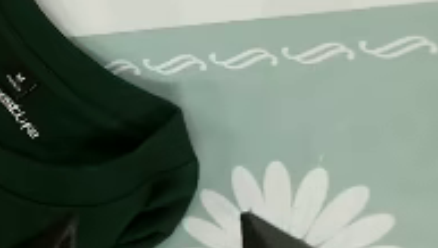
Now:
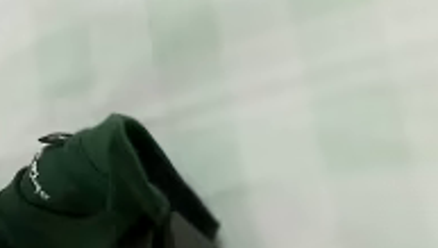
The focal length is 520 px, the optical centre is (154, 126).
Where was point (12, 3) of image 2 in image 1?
out of view
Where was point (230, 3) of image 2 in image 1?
out of view
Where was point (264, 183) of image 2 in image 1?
out of view
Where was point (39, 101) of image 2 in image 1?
out of view
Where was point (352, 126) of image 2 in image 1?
out of view
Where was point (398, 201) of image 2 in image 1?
out of view
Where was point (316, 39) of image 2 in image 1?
out of view
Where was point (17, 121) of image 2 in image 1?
out of view
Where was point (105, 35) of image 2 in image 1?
out of view
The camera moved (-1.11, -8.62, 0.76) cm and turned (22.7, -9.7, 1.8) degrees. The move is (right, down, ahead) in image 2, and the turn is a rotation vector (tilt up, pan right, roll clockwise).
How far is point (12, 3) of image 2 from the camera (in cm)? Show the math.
Same point in image 1: out of view, so can't triangulate
Depth ≈ 35.2 cm
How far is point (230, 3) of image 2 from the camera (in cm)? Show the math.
Same point in image 1: out of view, so can't triangulate
Depth ≈ 29.6 cm
